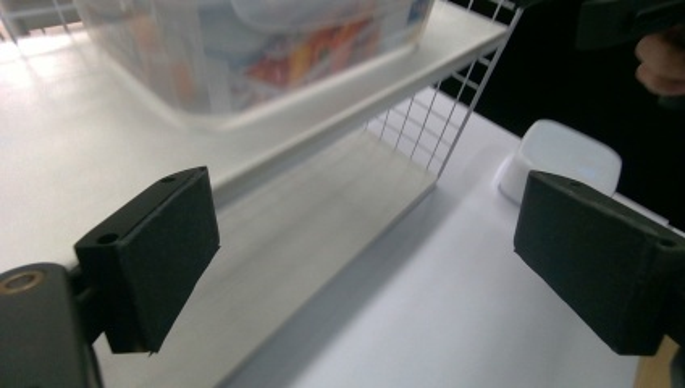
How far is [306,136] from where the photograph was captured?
16.5 cm

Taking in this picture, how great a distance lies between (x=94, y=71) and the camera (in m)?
0.174

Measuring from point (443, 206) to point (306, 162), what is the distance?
17.5 centimetres

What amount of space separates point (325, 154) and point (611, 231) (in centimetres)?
37.6

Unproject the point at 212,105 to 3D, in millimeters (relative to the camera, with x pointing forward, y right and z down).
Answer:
(145, -54, -37)

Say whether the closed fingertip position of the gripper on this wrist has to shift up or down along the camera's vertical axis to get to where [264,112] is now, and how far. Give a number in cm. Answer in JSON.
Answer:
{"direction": "up", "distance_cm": 4.1}

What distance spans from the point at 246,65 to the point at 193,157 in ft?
0.144

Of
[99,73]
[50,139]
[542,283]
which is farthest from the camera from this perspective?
[542,283]

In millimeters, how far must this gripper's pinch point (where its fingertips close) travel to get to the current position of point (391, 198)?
294

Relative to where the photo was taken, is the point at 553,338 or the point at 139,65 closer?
the point at 139,65

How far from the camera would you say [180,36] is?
0.411 ft

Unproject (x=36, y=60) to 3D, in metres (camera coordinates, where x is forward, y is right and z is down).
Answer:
(0.173, -0.153, -0.067)

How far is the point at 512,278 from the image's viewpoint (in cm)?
37.3

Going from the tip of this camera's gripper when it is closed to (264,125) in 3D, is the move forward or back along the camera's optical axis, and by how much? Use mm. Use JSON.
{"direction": "forward", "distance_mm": 53}

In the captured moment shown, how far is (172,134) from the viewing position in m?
0.151

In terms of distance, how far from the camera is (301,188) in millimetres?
392

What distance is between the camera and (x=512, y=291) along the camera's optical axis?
36.3 centimetres

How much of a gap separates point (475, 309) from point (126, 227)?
0.341m

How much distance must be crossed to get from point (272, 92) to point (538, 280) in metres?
0.353

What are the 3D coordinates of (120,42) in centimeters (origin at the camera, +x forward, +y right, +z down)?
(16.0, -10.2, -7.0)

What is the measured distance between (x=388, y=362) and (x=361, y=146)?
26.0 cm

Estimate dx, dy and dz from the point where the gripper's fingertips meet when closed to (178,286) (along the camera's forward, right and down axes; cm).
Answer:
(-3.3, -4.7, 1.9)

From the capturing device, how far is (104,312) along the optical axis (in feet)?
0.214

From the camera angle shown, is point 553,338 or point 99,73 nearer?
point 99,73

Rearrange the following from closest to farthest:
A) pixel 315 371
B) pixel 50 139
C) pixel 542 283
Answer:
pixel 50 139 → pixel 315 371 → pixel 542 283

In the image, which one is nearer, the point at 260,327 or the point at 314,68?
the point at 314,68

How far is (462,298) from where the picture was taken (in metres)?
0.348
